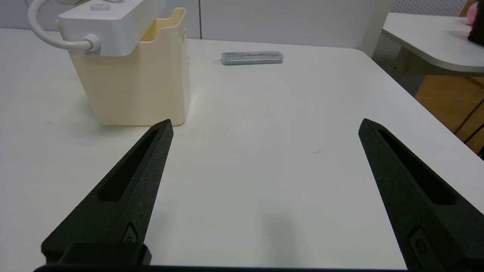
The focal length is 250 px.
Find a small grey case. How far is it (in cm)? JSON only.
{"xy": [258, 57], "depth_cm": 50.0}
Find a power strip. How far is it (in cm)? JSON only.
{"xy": [118, 20], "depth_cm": 19.6}
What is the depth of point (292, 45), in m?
0.608
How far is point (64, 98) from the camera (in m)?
0.365
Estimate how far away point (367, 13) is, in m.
0.564
